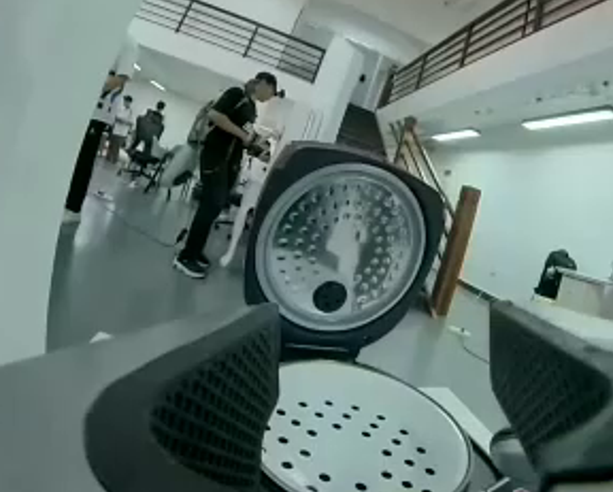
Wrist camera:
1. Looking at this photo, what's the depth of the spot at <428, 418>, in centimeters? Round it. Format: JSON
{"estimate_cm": 36}
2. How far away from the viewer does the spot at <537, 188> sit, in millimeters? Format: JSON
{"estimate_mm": 3213}
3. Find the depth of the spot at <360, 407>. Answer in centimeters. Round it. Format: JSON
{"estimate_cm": 40}
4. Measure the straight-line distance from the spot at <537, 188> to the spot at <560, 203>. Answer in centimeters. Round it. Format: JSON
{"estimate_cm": 43}
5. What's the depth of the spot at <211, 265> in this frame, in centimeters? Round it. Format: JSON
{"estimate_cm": 275}
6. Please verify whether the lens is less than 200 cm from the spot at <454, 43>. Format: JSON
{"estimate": false}
